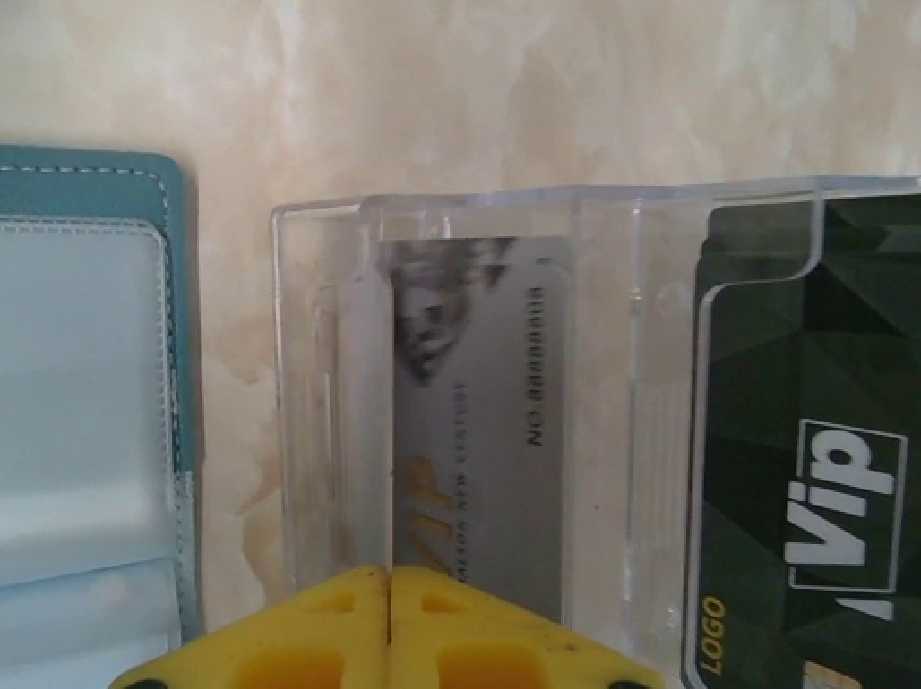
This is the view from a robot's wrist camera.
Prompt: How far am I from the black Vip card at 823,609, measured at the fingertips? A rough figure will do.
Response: roughly 7 cm

